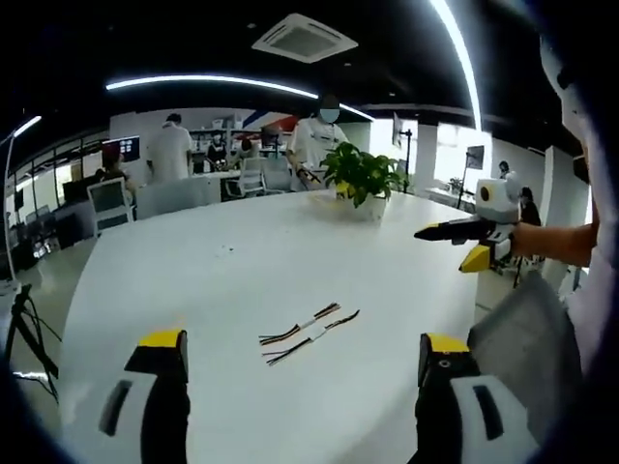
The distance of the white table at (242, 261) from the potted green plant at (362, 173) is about 56.6 cm.
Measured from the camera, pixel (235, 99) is 422.1 cm away.
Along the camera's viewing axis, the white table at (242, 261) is 48.9 cm out.
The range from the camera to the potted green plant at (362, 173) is 76.3 cm.
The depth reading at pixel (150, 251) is 49.6 cm.
